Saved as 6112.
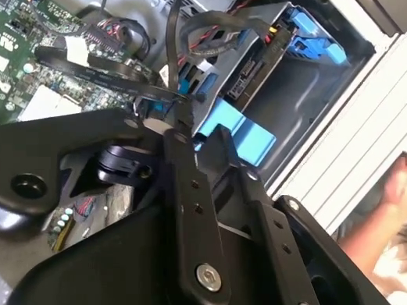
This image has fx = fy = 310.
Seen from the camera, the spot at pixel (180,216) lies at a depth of 8 cm.
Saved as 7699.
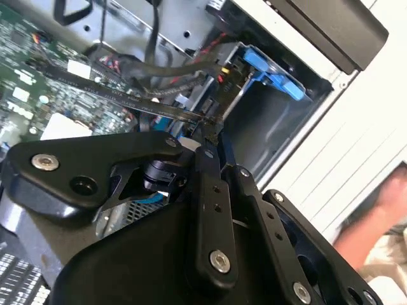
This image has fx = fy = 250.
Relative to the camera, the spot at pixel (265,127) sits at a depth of 22 cm.
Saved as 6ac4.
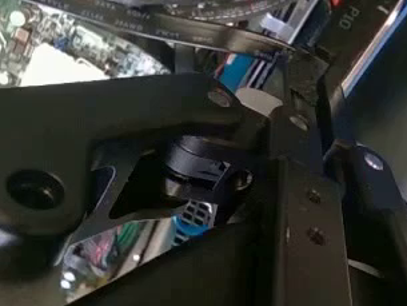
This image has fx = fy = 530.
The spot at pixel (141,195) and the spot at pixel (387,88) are 17 cm apart.
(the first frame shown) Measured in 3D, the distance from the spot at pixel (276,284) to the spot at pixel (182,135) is 6 cm.
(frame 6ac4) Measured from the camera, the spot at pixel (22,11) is 31 cm away.
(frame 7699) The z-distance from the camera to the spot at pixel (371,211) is 51 cm.
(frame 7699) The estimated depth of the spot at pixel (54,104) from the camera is 28 cm.
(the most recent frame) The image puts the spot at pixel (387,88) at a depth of 24 cm.
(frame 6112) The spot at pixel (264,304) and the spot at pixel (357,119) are 42 cm apart.
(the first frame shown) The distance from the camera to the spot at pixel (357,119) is 44 cm.
